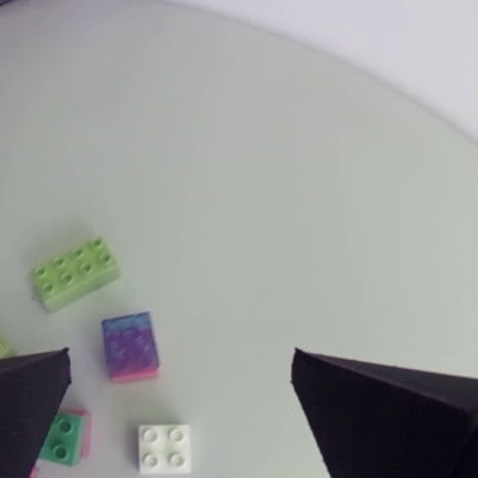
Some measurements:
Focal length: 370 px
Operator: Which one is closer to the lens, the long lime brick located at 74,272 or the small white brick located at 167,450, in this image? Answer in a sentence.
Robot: Pretty sure it's the small white brick.
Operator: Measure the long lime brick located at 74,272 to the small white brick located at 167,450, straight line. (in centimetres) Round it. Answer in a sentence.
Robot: The distance is about 14 cm.
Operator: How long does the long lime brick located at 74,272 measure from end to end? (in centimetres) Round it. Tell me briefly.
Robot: 6 cm end to end.
